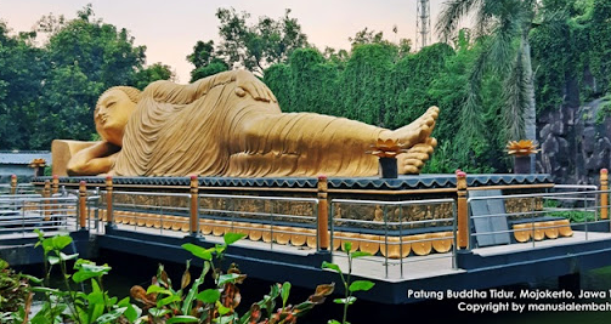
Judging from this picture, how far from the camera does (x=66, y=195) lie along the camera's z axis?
9366 millimetres

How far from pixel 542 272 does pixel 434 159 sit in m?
11.6

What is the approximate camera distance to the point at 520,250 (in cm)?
605

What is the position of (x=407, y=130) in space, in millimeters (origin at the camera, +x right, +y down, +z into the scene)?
(1147, -355, 7183)

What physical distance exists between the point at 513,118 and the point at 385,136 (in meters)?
5.89

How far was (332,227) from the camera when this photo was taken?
564 cm

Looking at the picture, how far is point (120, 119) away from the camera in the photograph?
43.7ft

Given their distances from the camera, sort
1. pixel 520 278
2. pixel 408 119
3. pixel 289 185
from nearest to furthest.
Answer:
pixel 520 278 → pixel 289 185 → pixel 408 119

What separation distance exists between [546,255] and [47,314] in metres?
5.53

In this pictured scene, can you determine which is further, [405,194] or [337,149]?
[337,149]

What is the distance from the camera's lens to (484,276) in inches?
220

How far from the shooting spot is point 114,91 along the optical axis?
1362 centimetres

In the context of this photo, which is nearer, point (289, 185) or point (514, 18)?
point (289, 185)

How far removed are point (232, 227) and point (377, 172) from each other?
182cm

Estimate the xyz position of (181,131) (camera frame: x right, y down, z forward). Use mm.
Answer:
(-2147, -527, 11124)

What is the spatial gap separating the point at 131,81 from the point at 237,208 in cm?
2091

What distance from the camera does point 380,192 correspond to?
625 cm

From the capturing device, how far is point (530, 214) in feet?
22.0

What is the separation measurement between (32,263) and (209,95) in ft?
13.7

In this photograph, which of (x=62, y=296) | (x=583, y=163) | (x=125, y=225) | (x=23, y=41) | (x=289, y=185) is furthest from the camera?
(x=23, y=41)

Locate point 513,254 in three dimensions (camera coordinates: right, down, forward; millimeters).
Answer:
(1936, 860, 5950)

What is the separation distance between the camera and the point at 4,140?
25877 mm

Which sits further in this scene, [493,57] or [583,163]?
[583,163]
